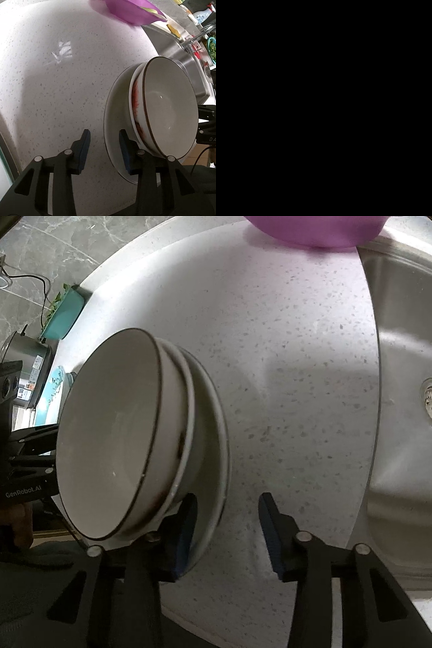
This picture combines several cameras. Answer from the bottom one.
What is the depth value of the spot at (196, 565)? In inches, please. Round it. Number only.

5

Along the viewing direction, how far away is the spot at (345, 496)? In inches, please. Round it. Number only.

4

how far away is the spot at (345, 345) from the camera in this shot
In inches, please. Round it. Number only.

4

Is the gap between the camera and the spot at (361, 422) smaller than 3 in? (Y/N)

N

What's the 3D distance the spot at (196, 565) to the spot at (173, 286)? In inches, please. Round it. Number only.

12

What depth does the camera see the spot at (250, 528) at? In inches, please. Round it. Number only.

5

